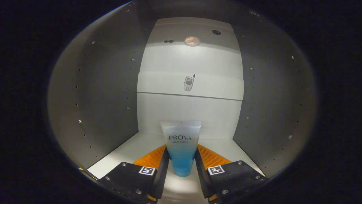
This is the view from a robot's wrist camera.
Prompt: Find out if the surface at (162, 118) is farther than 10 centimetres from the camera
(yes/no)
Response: Yes.

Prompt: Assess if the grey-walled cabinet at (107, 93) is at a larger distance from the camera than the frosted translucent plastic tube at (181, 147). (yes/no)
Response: Yes.

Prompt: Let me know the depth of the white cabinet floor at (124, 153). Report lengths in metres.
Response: 0.164 metres.

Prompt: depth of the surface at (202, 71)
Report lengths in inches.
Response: 9.7 inches.

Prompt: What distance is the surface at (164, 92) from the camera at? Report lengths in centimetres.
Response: 26.0 centimetres.

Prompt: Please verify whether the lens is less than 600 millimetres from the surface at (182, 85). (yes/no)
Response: Yes.

